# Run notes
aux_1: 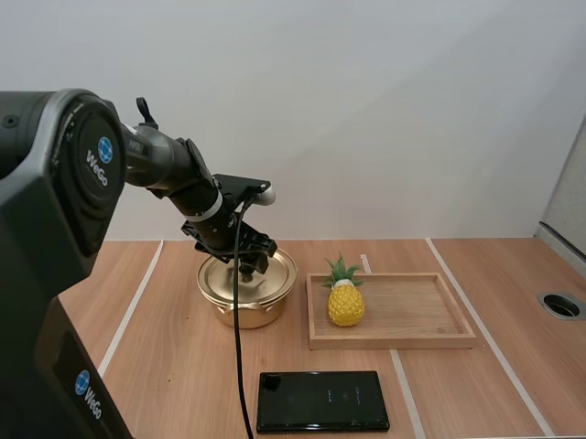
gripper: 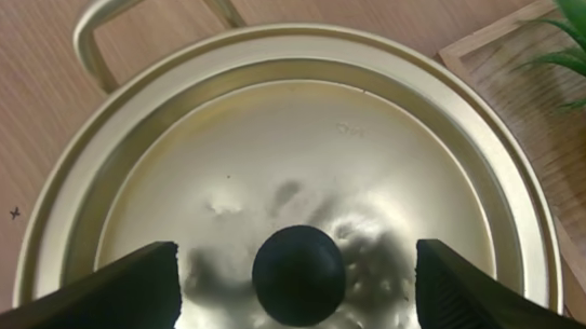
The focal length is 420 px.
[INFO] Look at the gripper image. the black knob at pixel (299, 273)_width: 0.03 m
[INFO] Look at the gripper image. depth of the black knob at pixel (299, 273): 0.12 m
